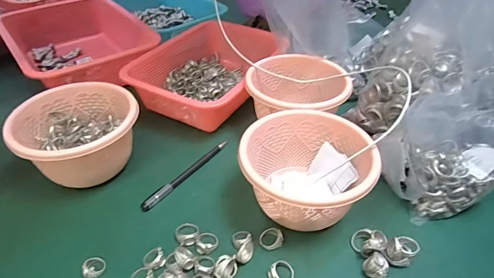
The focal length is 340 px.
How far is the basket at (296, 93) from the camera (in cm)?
51.1
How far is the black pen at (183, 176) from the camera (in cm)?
46.0
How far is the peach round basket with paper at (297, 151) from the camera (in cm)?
40.1
